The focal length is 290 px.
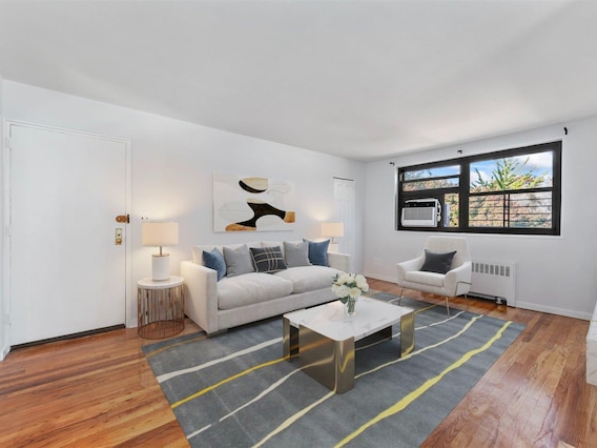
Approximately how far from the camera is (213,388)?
2018 mm

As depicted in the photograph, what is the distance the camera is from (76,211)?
293cm

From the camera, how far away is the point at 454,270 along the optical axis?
349 centimetres

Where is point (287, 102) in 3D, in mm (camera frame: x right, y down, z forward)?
(-109, -1256, 2993)

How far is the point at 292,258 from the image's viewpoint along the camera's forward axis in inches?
161

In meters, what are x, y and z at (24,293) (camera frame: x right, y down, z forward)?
(-2.50, 0.64, 2.71)

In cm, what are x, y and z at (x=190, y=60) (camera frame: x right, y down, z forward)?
(-82, -125, 223)

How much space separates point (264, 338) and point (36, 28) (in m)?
2.92

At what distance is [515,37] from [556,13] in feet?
0.76

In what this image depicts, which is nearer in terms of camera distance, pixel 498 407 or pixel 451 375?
pixel 498 407

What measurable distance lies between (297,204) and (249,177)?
0.99 meters

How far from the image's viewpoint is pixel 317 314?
2519mm

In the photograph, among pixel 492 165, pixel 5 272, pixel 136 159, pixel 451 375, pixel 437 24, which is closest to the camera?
pixel 437 24

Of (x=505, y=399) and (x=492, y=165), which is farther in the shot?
(x=492, y=165)

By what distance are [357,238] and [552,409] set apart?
4.21 metres

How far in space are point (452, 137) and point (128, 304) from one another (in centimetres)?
465

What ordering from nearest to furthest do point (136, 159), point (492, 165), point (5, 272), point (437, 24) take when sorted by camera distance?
point (437, 24)
point (5, 272)
point (136, 159)
point (492, 165)

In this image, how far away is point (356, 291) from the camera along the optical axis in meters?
2.41

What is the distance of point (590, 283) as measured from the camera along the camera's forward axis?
131 inches

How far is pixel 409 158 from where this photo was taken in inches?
204

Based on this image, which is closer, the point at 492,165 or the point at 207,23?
the point at 207,23

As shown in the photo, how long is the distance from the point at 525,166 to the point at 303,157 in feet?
10.6

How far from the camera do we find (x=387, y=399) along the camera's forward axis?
73.7 inches
